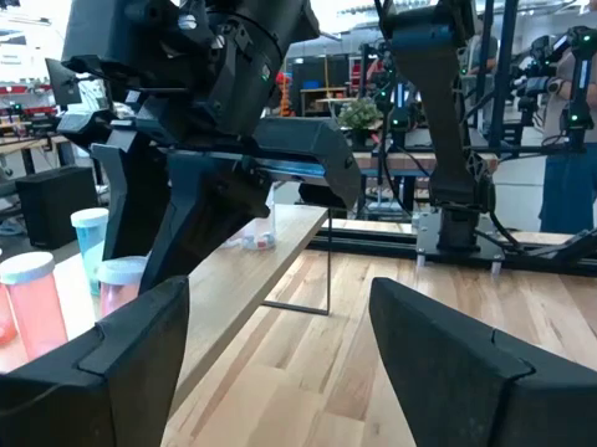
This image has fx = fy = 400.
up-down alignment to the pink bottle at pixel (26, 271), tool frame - 0.036m down
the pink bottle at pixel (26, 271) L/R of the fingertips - Left
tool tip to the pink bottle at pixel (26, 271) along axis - 0.088m
